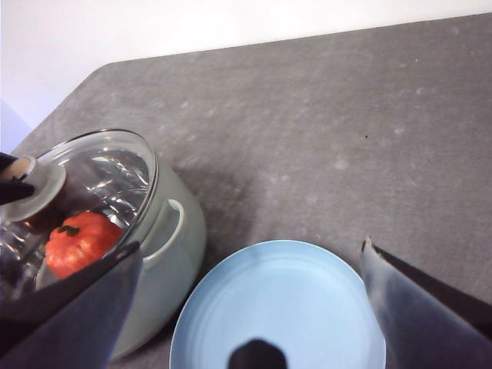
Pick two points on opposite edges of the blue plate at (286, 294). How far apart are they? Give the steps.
Actual span ≈ 10.4 cm
Edge pixels: (277, 241), (277, 347)
Apparent span = 347 − 241 = 106 px
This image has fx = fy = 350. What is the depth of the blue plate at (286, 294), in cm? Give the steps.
Depth = focal length × actual span / apparent span = 350 × 10.4 / 106 = 34.3 cm
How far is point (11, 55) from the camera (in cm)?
104.0
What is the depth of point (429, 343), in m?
0.091
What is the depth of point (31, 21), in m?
0.911
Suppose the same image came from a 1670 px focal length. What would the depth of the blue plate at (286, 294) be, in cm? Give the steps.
Depth = focal length × actual span / apparent span = 1670 × 10.4 / 106 = 163.8 cm
